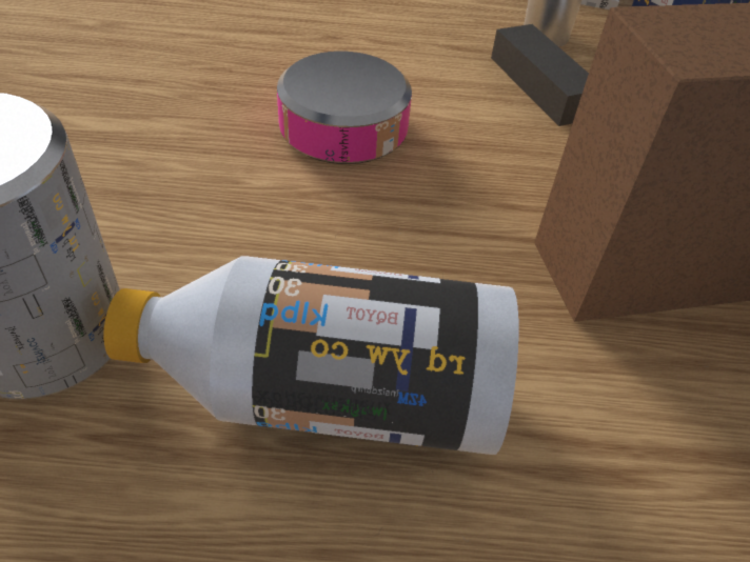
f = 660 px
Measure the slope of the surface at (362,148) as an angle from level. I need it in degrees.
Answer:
90
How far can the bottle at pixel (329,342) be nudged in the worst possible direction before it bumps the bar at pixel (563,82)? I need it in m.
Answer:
0.211
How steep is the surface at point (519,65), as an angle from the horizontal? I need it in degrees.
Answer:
90
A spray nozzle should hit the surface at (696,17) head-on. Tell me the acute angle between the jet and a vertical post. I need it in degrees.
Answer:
0
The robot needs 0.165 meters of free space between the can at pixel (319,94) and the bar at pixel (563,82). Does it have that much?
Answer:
No.
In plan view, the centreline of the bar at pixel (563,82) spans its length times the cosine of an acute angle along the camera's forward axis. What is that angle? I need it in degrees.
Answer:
26
